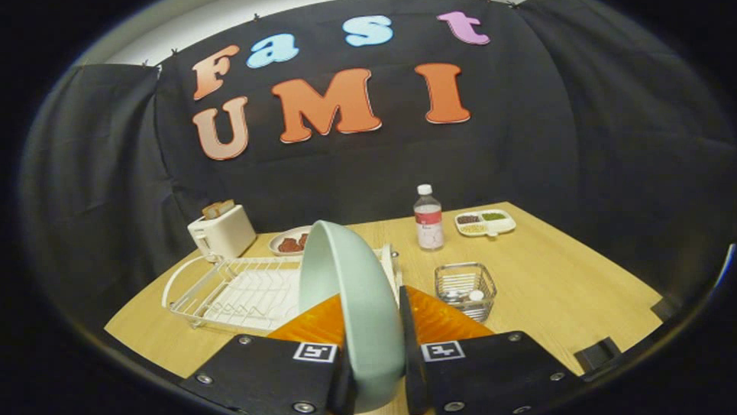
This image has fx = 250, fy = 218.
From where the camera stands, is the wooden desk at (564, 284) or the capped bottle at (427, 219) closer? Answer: the wooden desk
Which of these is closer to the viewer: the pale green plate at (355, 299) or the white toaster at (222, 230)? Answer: the pale green plate
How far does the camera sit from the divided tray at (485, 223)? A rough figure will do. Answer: 24 in
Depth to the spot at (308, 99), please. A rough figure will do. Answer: 28 in
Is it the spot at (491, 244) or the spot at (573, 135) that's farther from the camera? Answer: the spot at (573, 135)
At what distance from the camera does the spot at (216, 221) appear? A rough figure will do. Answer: 24 in
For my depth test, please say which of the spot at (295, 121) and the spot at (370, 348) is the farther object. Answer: the spot at (295, 121)
